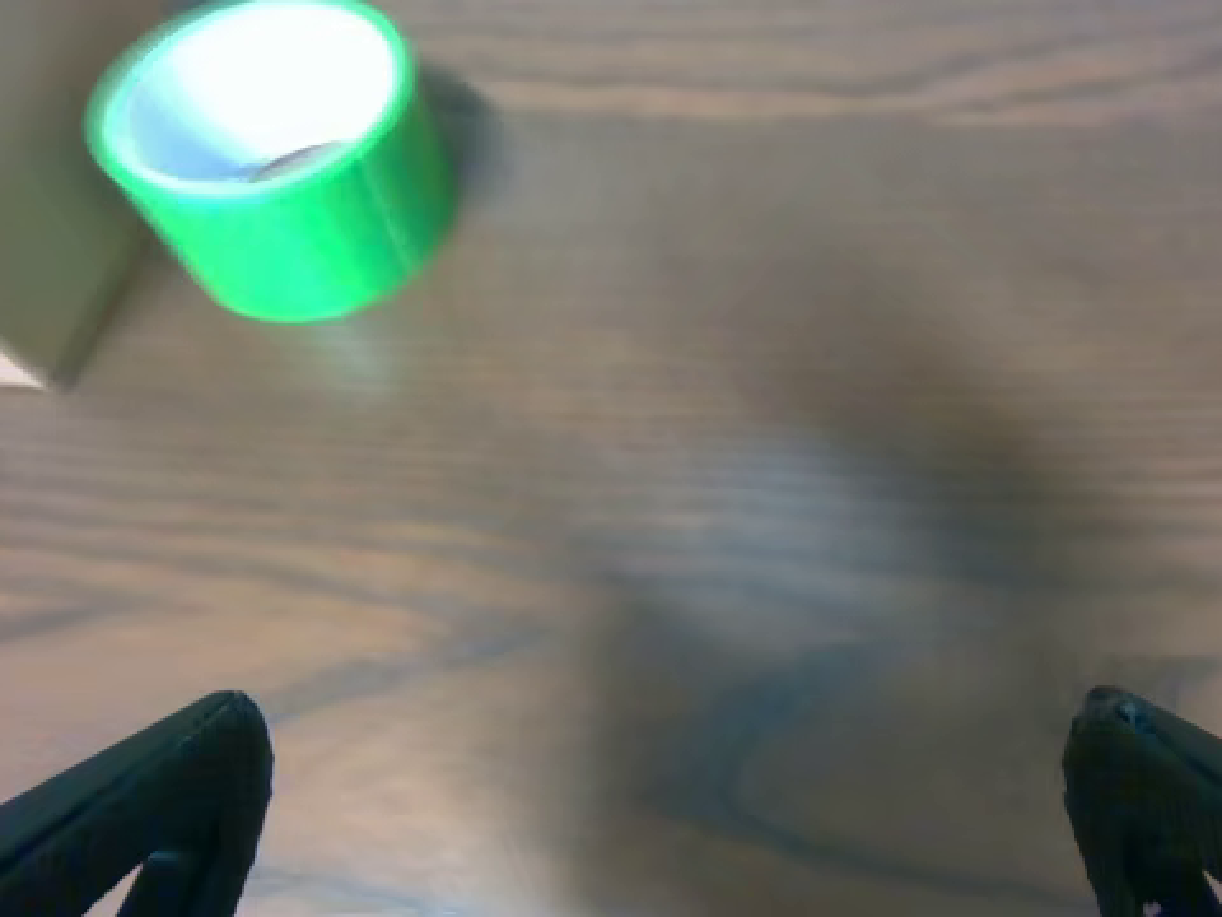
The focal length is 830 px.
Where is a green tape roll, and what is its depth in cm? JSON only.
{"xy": [255, 123], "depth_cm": 27.1}
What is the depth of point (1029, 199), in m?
0.26
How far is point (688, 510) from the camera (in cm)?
21.5
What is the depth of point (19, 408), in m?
0.24
